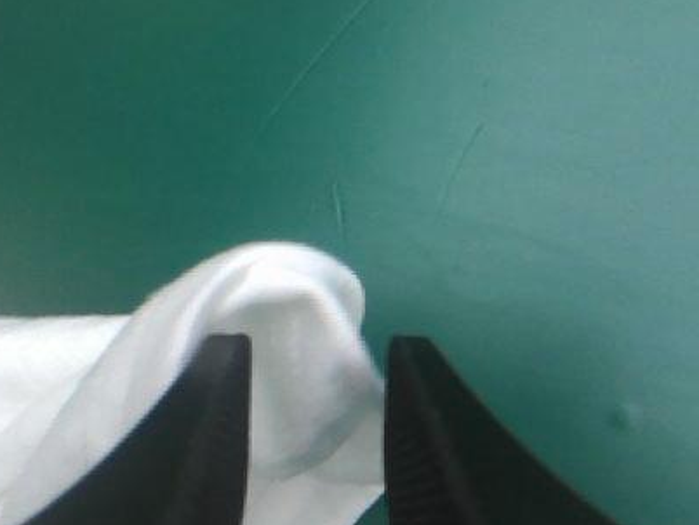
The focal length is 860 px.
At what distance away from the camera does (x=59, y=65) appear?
21.9cm

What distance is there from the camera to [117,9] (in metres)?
0.22

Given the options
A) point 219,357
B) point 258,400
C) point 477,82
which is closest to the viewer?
point 219,357

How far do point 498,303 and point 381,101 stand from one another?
0.05 meters

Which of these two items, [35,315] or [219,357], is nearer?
[219,357]

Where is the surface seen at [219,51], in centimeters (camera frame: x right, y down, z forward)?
(-3.3, -5.3, 21.1)

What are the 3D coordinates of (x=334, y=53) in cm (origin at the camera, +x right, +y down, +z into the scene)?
(-0.3, -5.1, 20.4)

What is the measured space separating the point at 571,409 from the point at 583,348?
1.3cm

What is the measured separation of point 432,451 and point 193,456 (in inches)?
0.96

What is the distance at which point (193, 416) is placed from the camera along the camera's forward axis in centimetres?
9.5

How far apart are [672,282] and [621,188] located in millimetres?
22

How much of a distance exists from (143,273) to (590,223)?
0.10 meters

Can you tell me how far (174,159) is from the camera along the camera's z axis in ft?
0.69

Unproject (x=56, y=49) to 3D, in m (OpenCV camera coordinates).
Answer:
(-0.077, -0.056, 0.220)

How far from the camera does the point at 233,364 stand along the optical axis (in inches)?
4.29

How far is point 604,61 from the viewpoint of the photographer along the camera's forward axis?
191 millimetres

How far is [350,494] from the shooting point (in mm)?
175

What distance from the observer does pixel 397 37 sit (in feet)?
0.66

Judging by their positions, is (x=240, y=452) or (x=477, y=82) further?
(x=477, y=82)

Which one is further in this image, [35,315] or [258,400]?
[35,315]

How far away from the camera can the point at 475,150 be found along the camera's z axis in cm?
19.5

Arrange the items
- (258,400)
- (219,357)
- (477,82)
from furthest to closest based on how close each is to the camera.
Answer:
(477,82), (258,400), (219,357)
